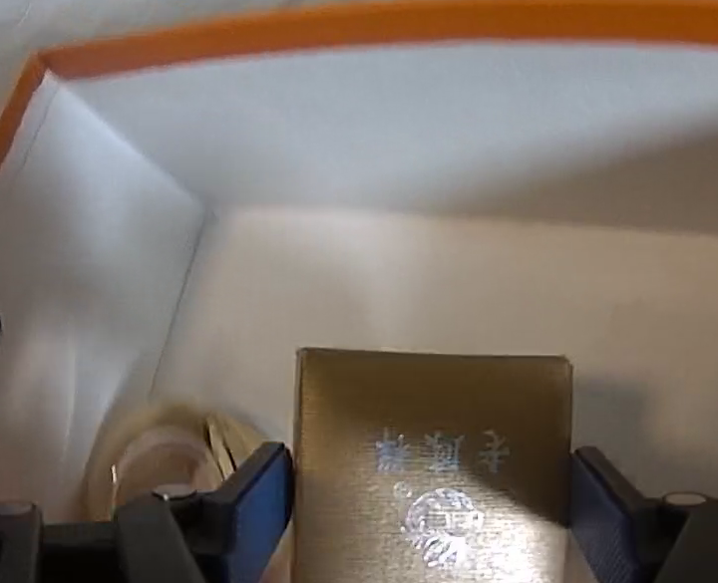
pixel (145, 157) camera distance:
276 mm
pixel (647, 20) camera distance:
145 mm
pixel (37, 270) camera distance:
239 mm
